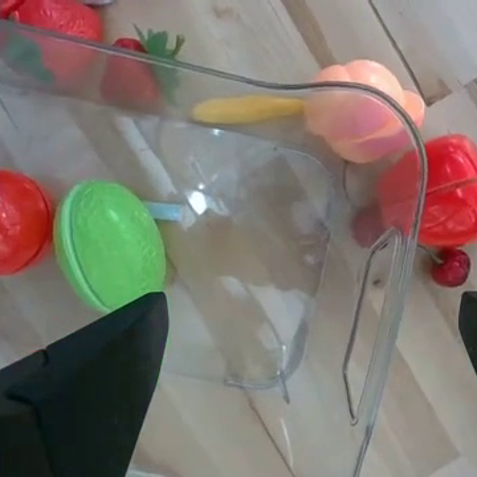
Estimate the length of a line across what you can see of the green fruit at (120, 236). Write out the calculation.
Real size ≈ 4.9 cm
Edge pixels: (58, 262), (154, 223)
Size in pixels = √((154 - 58)² + (262 - 223)²) = 104 px
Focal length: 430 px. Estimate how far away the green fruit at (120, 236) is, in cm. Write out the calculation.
Depth = focal length · real size / size in pixels = 430 · 4.9 / 104 = 20.3 cm
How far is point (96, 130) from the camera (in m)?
0.247
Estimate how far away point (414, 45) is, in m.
0.252
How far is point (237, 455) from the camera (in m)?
0.264
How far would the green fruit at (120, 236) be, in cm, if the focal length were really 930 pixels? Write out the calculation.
Depth = focal length · real size / size in pixels = 930 · 4.9 / 104 = 43.8 cm
